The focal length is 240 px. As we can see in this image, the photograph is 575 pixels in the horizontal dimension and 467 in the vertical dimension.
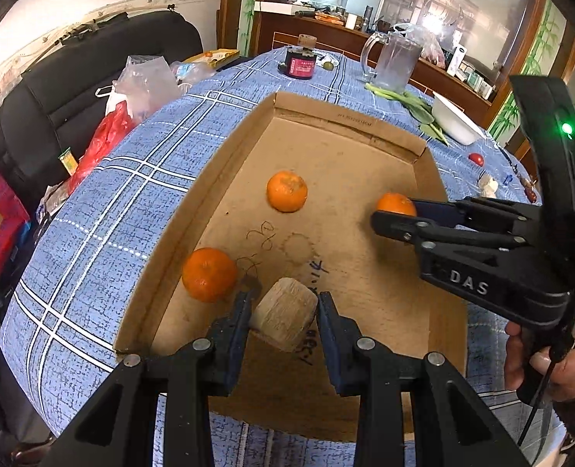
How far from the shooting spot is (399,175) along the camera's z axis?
253 mm

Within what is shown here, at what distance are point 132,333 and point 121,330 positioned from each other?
0.034 feet

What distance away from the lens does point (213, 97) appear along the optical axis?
0.269 m

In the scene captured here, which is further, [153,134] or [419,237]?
[153,134]

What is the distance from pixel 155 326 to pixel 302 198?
0.450 ft

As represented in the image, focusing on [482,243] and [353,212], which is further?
[353,212]

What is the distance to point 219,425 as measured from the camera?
0.325ft

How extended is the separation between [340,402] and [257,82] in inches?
16.48

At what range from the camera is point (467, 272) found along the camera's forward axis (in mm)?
78

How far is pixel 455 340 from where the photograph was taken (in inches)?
4.89

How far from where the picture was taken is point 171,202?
18.0 centimetres

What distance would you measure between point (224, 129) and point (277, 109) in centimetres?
7.2

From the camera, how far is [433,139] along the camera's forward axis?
30.4 centimetres

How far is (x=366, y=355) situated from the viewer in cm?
6.7

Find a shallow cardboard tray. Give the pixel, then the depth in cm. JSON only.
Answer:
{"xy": [227, 162], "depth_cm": 18.9}

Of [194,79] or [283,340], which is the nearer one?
[283,340]

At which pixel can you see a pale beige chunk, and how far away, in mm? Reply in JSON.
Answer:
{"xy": [285, 314], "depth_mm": 105}

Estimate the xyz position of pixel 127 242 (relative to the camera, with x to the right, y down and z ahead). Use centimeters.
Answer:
(-12.0, 0.6, 14.9)

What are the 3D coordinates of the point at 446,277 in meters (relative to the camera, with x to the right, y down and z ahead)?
(0.072, 0.019, 0.088)
